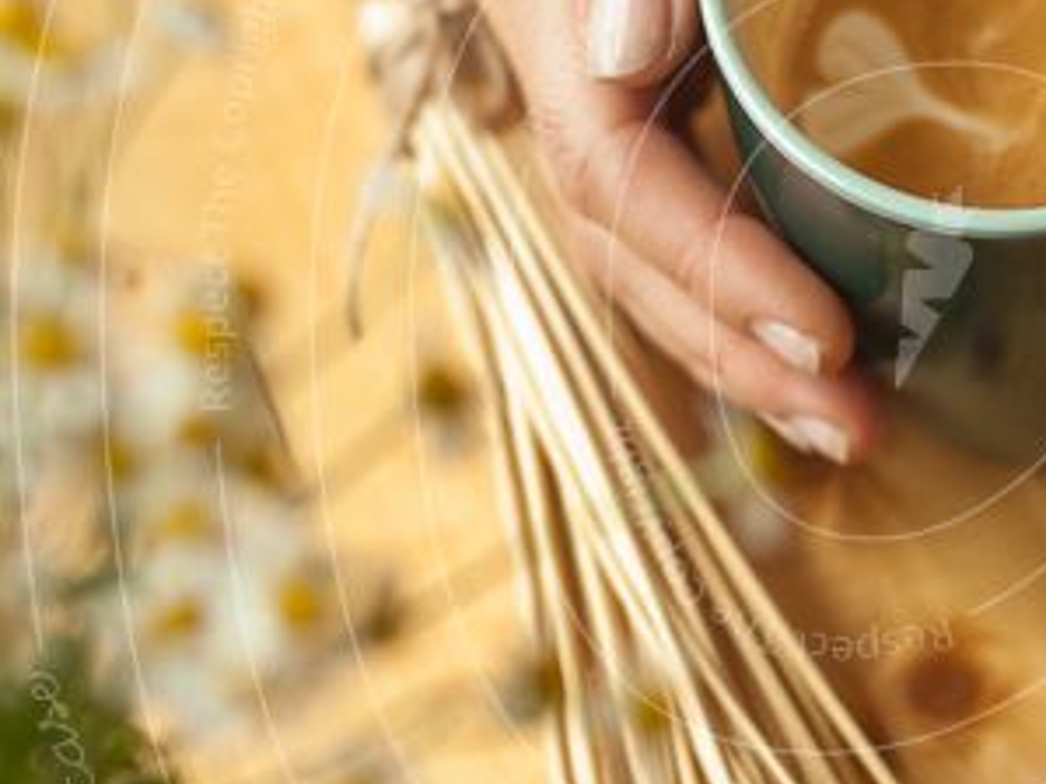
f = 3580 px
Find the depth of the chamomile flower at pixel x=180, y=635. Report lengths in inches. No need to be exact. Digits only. 19
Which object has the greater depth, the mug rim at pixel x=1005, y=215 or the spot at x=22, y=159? spot at x=22, y=159
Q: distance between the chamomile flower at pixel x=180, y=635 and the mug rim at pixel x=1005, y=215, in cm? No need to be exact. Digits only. 14
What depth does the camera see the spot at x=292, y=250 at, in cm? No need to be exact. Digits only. 52
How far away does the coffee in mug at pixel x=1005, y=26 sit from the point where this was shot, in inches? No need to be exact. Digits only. 19
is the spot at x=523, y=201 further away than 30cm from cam yes
